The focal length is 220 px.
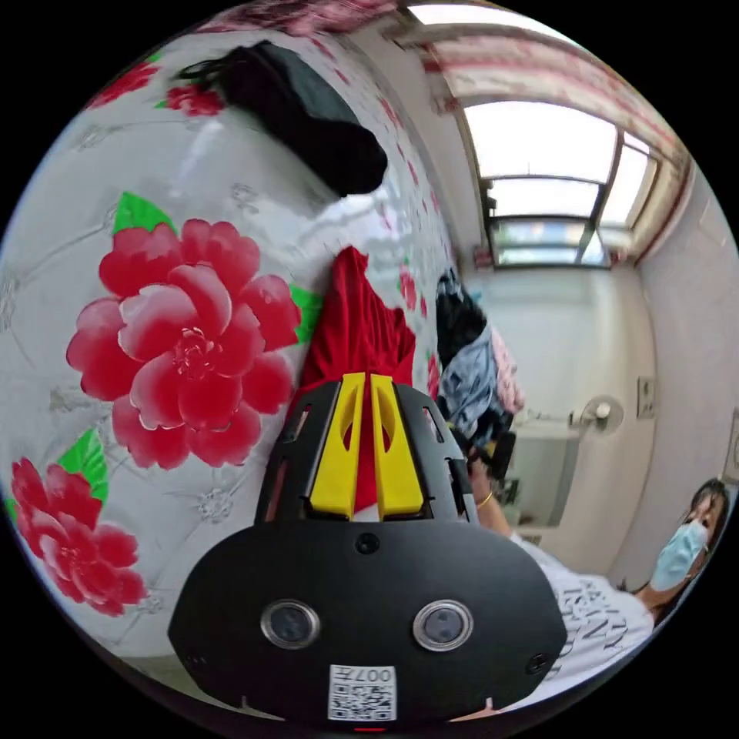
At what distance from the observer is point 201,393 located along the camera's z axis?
0.402 feet

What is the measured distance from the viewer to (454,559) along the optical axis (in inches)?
1.60

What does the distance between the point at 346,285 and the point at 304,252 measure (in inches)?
2.42

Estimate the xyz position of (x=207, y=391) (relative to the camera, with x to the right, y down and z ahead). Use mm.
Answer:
(-116, 11, 127)

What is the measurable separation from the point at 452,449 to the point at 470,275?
2441 mm

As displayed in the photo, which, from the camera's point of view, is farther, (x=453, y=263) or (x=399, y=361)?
(x=453, y=263)

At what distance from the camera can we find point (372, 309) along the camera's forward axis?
0.341 m

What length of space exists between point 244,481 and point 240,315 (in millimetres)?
135

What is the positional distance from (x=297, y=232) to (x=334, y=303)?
9.2 cm

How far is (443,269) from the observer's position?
3.555 ft

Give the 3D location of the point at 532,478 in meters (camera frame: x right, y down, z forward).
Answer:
(2.826, 1.811, 2.908)

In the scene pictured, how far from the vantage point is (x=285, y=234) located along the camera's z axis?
0.603 ft

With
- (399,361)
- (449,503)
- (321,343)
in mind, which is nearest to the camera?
(449,503)

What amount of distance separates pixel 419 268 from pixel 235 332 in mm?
650

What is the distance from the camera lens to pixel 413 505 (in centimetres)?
6.1

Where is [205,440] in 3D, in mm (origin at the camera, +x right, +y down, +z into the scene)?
(-119, 47, 123)

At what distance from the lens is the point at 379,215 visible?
1.275ft

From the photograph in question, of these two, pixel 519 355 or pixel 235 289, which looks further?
pixel 519 355

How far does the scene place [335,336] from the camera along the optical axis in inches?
8.66

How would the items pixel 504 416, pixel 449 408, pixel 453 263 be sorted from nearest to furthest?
1. pixel 449 408
2. pixel 504 416
3. pixel 453 263

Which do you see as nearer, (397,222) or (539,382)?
(397,222)

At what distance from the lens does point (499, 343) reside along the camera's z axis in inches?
40.90

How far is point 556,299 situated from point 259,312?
2493 mm
